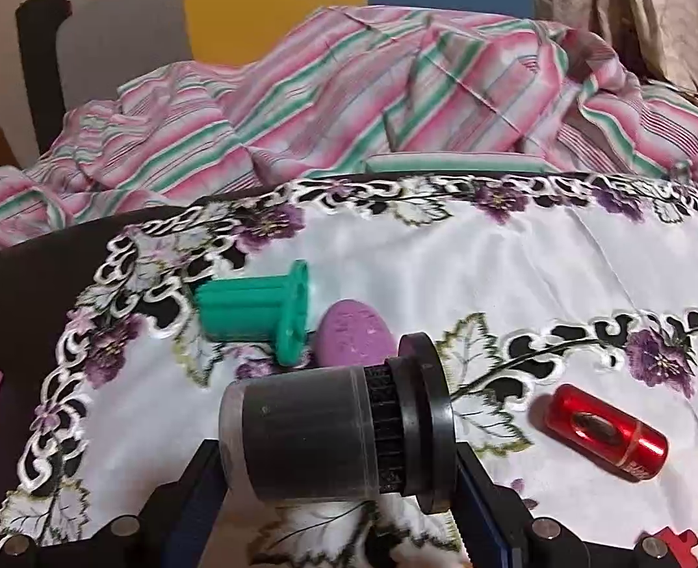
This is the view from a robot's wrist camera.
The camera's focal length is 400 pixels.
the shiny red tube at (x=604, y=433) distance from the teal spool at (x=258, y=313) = 0.19 meters.
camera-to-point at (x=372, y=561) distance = 0.14 meters.
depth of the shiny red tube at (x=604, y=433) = 0.15 meters.
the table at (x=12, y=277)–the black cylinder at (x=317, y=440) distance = 0.45 meters.
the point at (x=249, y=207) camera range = 0.33 meters.
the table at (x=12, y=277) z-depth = 0.34 meters.
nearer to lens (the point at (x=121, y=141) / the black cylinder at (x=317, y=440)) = The black cylinder at (x=317, y=440).
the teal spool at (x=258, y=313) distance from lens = 0.21 meters.
